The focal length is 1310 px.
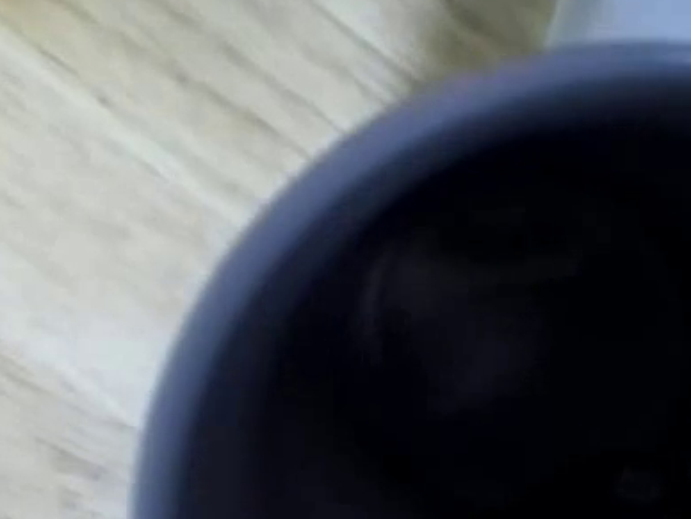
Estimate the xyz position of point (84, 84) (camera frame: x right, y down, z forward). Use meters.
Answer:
(-0.044, -0.031, 0.248)

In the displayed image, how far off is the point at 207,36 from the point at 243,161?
0.075 feet

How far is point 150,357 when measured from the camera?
0.855 ft

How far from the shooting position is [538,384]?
21.2 centimetres

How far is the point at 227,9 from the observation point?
9.44 inches

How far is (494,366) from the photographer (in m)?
0.21

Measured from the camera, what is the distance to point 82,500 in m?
0.27

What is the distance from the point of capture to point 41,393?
0.874ft

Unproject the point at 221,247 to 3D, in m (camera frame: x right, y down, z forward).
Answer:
(-0.022, -0.002, 0.252)

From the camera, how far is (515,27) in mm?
231

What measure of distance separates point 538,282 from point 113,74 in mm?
88

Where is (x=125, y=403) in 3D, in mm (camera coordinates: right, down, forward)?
(-40, 27, 264)

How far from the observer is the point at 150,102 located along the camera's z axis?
0.25m

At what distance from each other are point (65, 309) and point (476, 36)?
0.09m

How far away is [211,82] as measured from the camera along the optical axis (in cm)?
24.4
